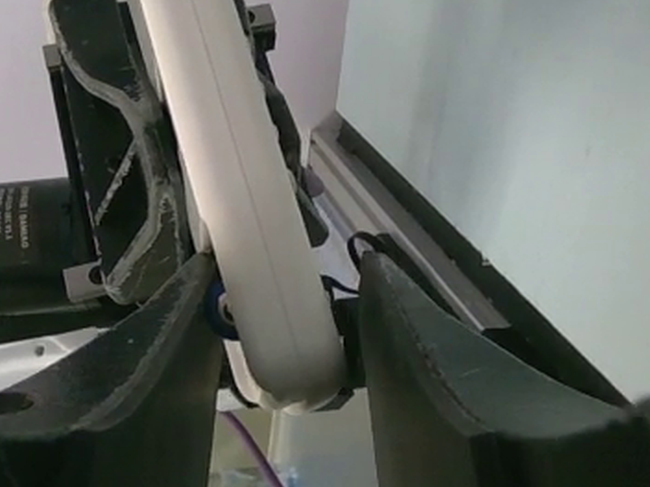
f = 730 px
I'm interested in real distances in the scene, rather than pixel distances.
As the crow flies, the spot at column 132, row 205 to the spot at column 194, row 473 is 0.107 metres.
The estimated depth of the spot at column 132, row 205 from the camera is 0.196 metres.
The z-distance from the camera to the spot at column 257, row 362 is 0.115 metres.
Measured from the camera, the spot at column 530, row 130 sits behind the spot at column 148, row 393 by 0.322 metres.
